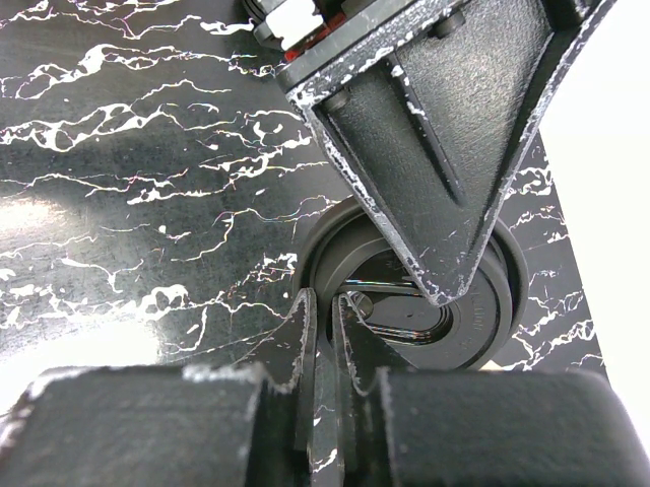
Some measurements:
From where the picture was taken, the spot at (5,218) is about 30 cm away.
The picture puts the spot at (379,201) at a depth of 11 cm.
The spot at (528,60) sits 10 cm from the camera.
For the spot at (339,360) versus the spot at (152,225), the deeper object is the spot at (152,225).
